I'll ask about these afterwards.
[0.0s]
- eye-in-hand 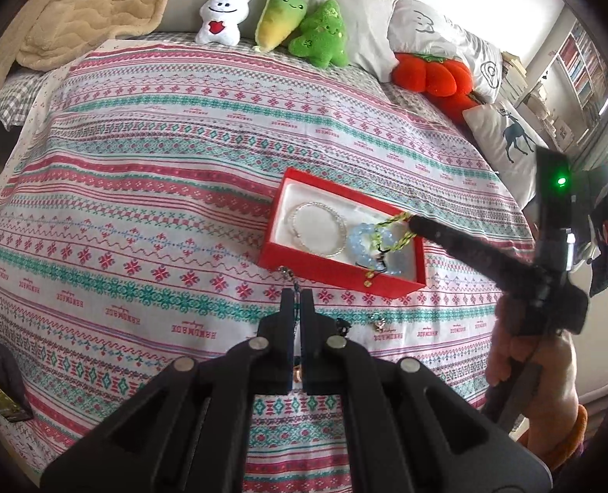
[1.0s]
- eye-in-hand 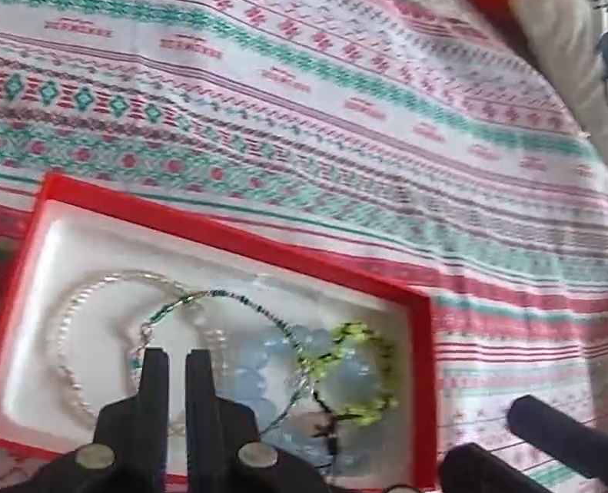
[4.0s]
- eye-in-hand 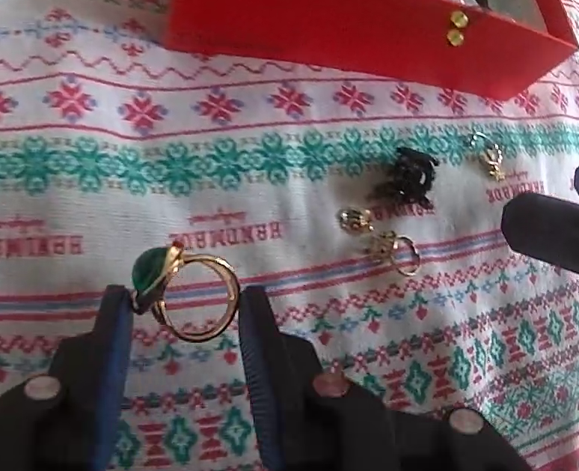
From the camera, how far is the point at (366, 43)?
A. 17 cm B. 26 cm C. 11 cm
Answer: A
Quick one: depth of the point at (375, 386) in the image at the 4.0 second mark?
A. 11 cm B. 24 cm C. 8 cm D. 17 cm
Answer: D
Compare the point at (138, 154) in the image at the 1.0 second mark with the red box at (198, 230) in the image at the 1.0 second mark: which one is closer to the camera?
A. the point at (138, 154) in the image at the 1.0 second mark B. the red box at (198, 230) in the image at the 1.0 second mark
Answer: B
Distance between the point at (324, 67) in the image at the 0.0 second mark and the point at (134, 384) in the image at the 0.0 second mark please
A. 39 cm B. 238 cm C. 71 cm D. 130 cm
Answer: C
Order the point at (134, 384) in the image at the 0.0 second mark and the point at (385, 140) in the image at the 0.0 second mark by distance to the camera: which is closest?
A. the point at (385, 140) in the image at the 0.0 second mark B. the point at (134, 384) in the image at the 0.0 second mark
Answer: B
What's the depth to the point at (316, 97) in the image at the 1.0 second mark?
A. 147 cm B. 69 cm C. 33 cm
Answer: C
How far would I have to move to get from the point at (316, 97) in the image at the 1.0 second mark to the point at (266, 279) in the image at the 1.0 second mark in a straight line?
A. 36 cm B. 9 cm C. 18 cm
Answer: C
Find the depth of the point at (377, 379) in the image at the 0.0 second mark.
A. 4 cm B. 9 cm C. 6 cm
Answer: C
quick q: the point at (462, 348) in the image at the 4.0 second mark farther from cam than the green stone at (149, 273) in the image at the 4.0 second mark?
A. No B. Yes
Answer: B
